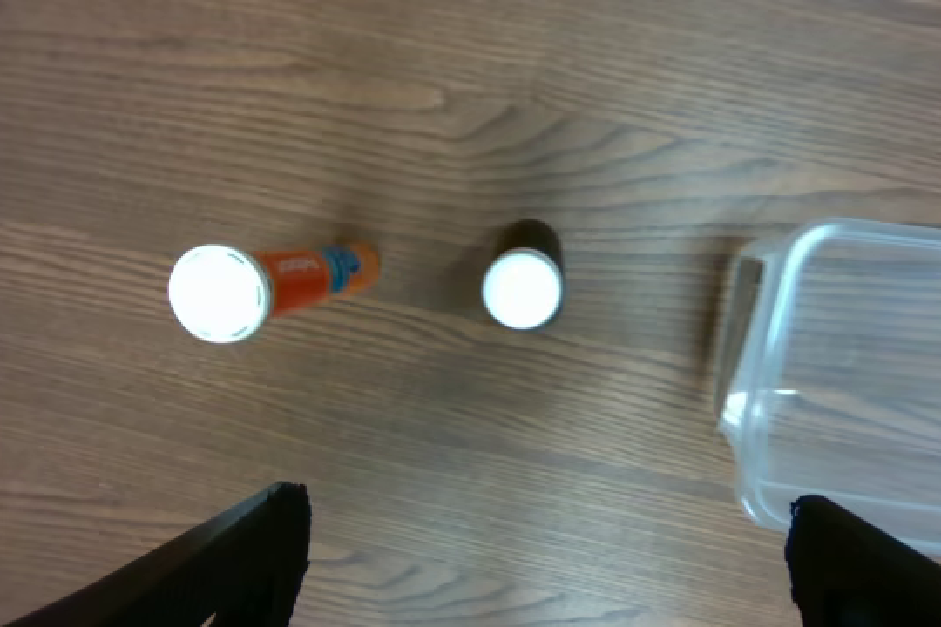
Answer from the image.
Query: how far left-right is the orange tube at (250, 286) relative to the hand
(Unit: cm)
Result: 10.1 centimeters left.
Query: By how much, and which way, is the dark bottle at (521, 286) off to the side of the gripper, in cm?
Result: 0.9 centimeters left.
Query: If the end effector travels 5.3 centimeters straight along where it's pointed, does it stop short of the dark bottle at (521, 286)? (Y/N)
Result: Y.
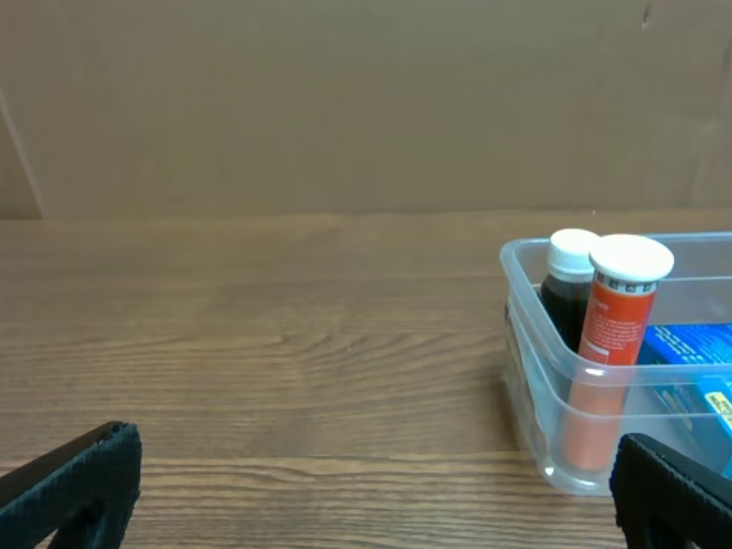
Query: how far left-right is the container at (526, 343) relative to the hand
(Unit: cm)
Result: 8.3 centimeters right.
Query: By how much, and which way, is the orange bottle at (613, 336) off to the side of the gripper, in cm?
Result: 11.2 centimeters right.
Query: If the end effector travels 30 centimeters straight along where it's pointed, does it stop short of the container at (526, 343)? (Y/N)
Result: N.
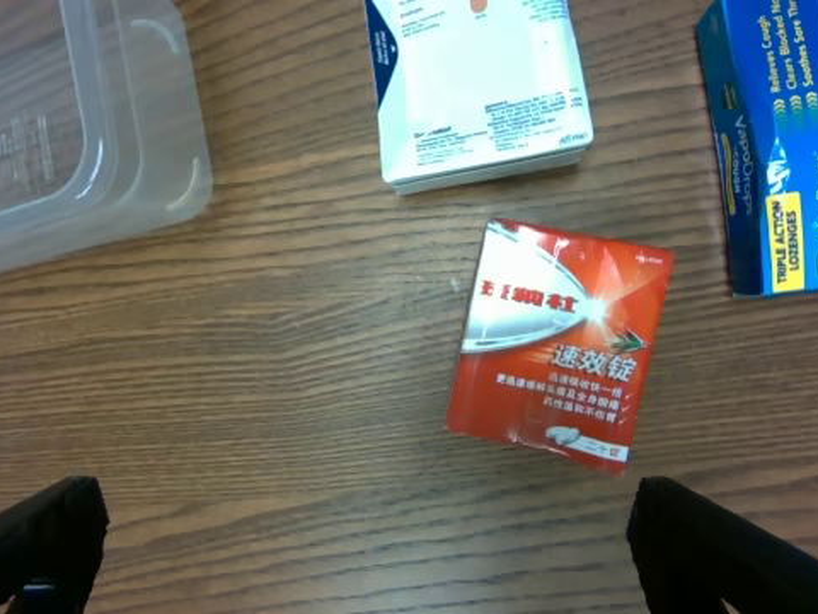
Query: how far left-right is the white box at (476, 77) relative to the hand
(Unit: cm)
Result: 4.3 centimeters right.
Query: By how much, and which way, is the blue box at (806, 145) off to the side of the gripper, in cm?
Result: 15.3 centimeters right.
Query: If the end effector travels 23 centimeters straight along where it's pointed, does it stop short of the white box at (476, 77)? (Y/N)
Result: N.
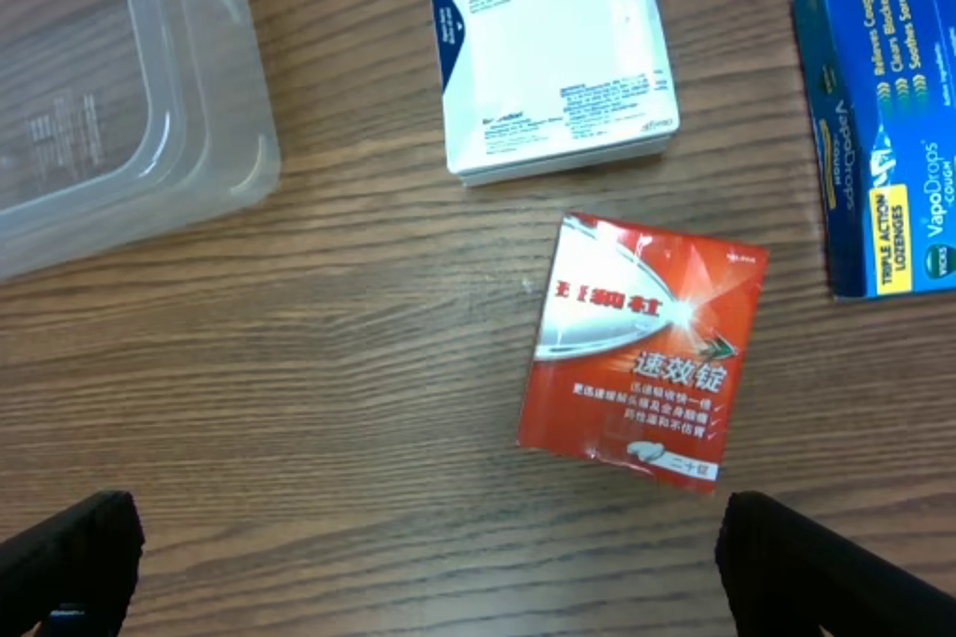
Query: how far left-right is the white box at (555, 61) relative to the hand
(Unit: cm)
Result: 4.5 centimeters right.
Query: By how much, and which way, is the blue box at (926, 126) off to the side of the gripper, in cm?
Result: 15.7 centimeters right.
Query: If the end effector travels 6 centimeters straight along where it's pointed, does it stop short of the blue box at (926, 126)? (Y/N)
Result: Y.
